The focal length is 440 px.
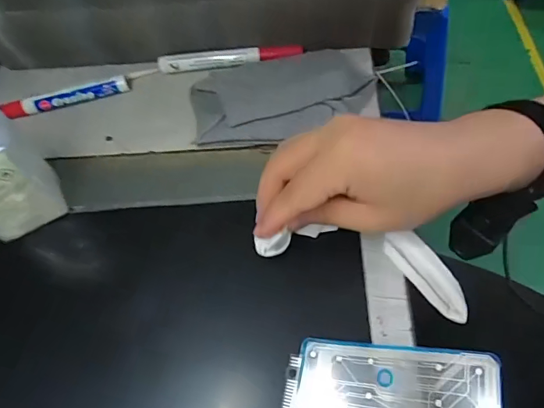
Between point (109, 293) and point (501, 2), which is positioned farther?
point (501, 2)

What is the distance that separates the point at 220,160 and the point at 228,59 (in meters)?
0.12

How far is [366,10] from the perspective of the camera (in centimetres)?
38.1

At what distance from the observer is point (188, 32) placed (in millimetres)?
415

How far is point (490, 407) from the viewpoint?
0.20 m

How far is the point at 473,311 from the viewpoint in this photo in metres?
0.46

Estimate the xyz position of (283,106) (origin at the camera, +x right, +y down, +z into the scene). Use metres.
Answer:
(0.010, -0.085, 0.379)

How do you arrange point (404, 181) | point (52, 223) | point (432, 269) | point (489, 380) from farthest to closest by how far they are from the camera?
point (52, 223)
point (432, 269)
point (404, 181)
point (489, 380)

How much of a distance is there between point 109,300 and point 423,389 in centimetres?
31.0

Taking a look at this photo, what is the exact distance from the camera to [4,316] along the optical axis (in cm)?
38.5

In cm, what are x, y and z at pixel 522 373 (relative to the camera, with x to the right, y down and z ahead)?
(24.3, 16.5, 41.8)

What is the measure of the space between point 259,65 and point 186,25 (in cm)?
7.9

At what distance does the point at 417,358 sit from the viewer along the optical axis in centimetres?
23.2

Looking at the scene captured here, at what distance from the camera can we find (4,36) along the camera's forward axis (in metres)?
0.43

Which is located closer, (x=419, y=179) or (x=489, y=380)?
(x=489, y=380)

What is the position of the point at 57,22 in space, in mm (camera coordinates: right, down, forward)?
(-200, -170, 410)

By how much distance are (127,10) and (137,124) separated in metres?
0.18

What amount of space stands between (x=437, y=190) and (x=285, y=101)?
177 mm

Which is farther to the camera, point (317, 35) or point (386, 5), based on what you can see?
point (317, 35)

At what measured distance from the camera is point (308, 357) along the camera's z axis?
261 mm

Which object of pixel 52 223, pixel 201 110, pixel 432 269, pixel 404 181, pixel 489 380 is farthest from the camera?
pixel 201 110

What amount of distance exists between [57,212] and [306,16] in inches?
10.59

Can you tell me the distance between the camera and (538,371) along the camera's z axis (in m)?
0.42
